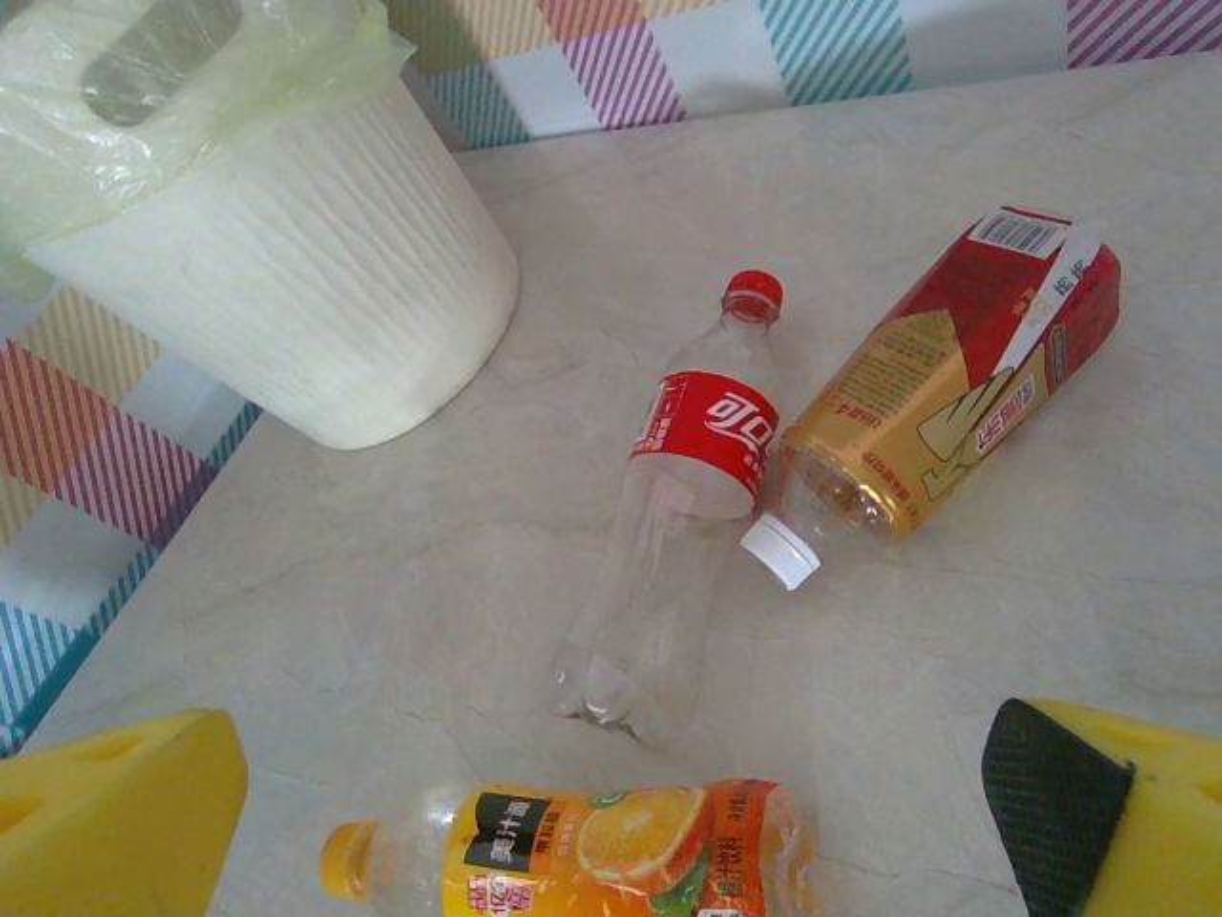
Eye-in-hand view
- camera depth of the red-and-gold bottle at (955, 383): 0.285 m
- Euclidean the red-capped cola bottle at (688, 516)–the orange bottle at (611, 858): 0.137 m
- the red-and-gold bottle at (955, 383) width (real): 0.067 m
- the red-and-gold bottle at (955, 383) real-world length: 0.179 m
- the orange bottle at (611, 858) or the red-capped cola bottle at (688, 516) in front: the orange bottle
